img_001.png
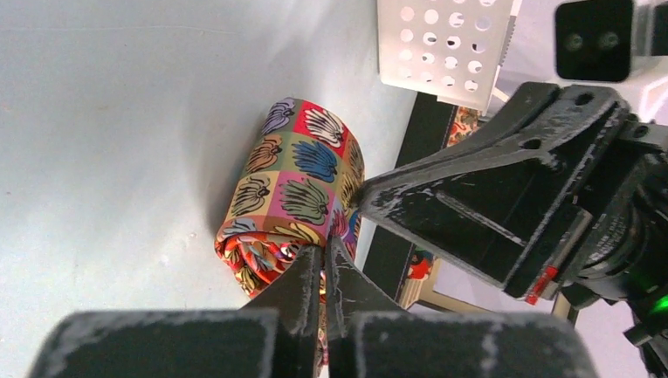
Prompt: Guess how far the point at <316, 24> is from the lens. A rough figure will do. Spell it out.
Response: Eight inches

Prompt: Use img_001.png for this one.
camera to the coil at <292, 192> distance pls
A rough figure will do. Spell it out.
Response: Five inches

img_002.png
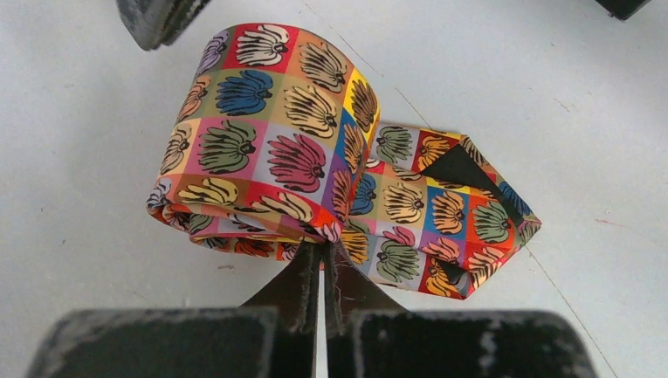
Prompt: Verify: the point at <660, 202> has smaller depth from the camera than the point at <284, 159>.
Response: No

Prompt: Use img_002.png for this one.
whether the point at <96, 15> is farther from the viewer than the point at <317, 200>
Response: Yes

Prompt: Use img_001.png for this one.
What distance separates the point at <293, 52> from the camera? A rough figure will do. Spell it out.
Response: Seven inches

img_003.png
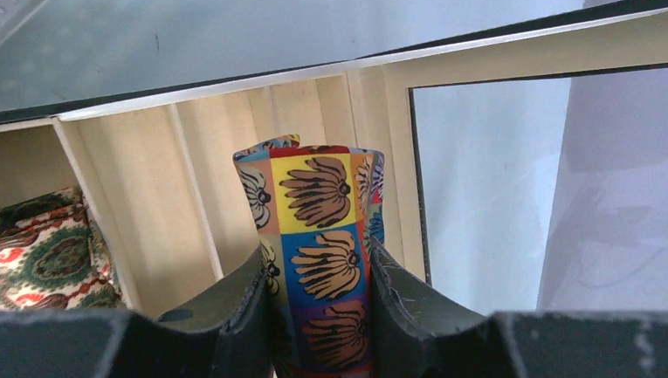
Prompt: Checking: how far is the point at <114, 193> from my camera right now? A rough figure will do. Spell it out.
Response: Ten inches

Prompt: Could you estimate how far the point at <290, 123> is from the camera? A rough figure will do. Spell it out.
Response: Twelve inches

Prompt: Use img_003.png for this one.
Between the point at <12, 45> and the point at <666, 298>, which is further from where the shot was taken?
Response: The point at <666, 298>

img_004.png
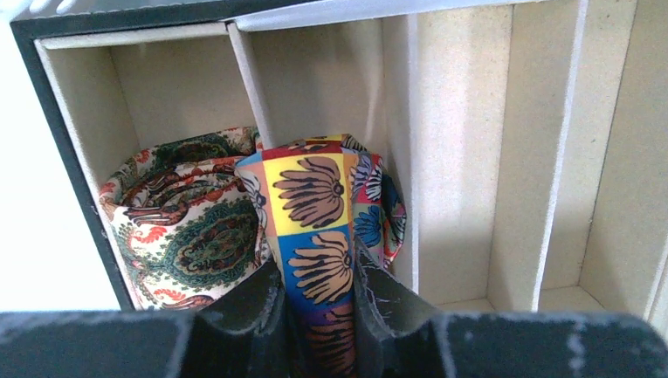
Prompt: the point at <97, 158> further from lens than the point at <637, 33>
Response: No

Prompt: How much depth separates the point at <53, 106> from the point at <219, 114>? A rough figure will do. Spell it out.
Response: Two inches

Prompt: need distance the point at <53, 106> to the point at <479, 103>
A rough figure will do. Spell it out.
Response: Seven inches

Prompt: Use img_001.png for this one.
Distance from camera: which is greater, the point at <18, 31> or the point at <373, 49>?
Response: The point at <373, 49>

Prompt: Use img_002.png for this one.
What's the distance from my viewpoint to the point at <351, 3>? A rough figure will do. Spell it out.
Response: Eight inches

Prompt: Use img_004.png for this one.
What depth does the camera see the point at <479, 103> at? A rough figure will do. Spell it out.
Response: Seven inches

